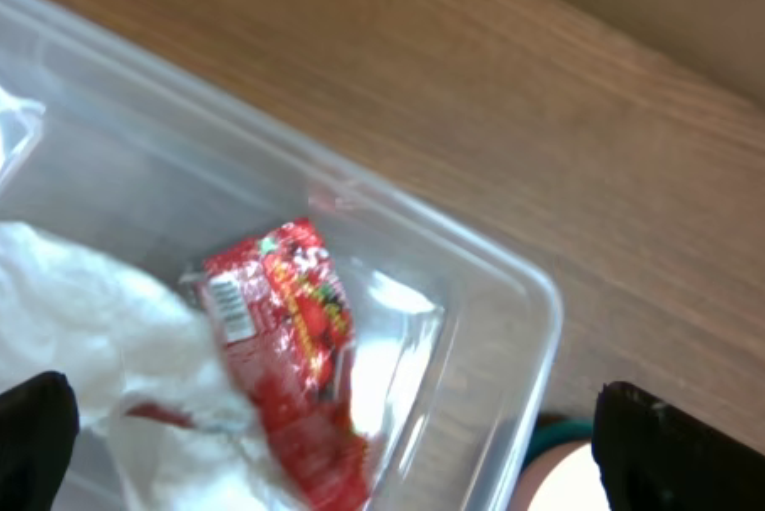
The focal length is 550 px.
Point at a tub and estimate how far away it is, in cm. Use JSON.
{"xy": [506, 267], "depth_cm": 22.2}
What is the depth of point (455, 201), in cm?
33.1
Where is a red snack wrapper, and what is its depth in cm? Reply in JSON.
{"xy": [285, 311], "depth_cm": 27.0}
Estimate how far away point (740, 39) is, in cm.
32.3
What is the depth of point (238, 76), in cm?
33.0
